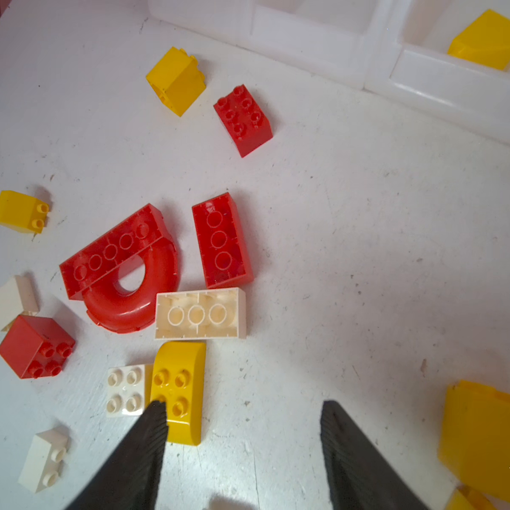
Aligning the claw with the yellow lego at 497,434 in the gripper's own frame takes 12.2 cm to the right and 4.4 cm down.
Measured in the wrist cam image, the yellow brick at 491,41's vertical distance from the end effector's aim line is 12.0 cm up.
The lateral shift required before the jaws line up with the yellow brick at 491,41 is 15.8 cm to the right.
